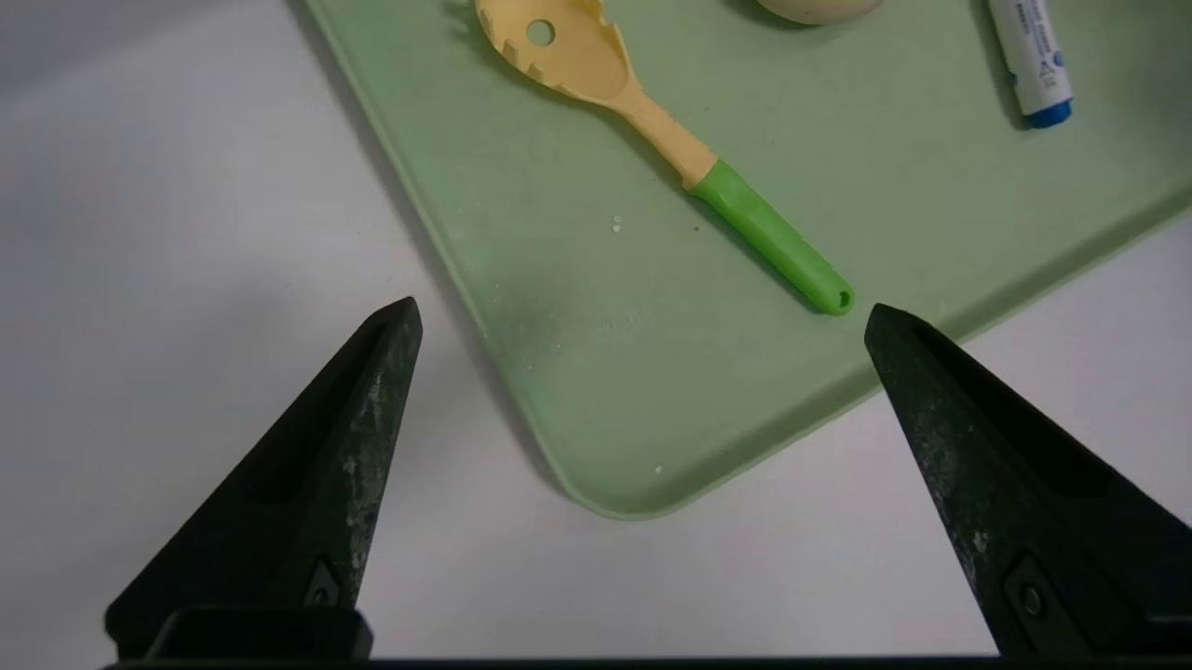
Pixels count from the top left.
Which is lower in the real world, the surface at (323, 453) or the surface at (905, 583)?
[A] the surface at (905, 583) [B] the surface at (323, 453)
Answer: A
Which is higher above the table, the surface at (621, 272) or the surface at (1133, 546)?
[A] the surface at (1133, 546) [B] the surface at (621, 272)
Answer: A
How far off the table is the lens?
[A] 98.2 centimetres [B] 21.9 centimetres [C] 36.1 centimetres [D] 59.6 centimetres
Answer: B
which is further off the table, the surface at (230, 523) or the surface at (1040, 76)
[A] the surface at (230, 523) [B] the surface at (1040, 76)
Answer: A
